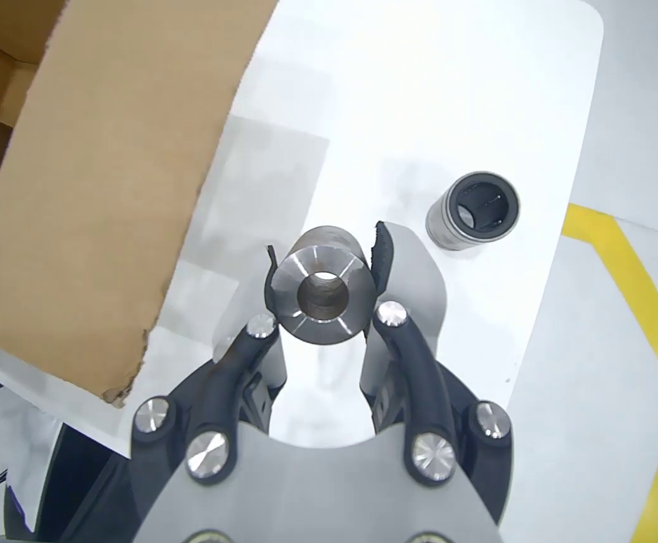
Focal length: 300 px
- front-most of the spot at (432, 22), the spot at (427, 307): the spot at (427, 307)
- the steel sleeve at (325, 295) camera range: 10.3 cm
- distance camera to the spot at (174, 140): 14.1 cm
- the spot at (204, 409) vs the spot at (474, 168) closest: the spot at (204, 409)
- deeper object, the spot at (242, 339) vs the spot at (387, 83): the spot at (387, 83)
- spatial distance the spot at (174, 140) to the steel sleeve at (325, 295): 11.1 cm
